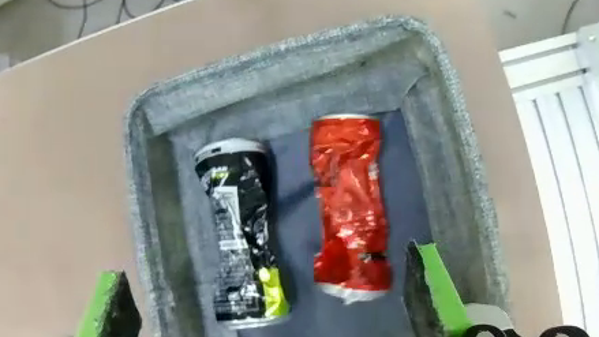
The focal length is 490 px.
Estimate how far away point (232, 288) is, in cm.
32.5
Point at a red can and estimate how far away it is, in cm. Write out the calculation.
Position in the image: (351, 203)
Endpoints: (347, 116), (353, 293)
Span in pixels = √((353 − 347)² + (293 − 116)²) = 177 px
Actual span ≈ 11.9 cm
Depth = focal length × actual span / span in pixels = 490 × 11.9 / 177 = 32.9 cm
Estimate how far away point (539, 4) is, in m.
1.143
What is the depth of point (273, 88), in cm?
34.7
